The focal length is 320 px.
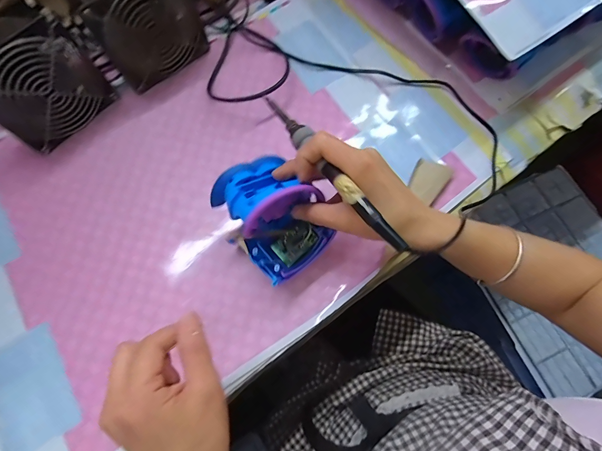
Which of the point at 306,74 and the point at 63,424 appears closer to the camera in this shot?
the point at 63,424

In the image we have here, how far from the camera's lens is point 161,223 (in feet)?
1.250

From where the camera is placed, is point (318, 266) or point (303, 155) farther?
point (318, 266)

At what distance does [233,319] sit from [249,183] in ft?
0.473

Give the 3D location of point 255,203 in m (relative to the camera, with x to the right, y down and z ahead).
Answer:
(-0.038, -0.018, 0.275)

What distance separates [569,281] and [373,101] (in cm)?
29.3

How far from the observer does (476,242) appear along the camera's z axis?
28.5 centimetres

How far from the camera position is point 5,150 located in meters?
0.406

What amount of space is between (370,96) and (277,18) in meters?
0.184

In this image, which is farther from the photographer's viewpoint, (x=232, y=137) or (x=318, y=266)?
(x=232, y=137)

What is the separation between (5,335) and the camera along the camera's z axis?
1.118 feet

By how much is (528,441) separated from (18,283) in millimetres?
481

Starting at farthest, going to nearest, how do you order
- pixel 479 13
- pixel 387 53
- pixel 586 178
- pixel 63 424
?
pixel 586 178, pixel 387 53, pixel 479 13, pixel 63 424

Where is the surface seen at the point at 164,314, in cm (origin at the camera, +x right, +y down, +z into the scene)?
(-14.1, 9.3, 33.9)

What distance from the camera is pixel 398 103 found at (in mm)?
416

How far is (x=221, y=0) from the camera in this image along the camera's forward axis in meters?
0.454

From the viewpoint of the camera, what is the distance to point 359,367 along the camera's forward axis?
477 mm

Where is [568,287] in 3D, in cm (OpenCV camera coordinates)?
(25.2, 5.9, 29.8)

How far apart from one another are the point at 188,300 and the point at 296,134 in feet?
0.679

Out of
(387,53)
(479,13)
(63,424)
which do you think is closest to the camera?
(63,424)

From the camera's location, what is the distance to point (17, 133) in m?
0.366

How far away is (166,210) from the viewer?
386mm
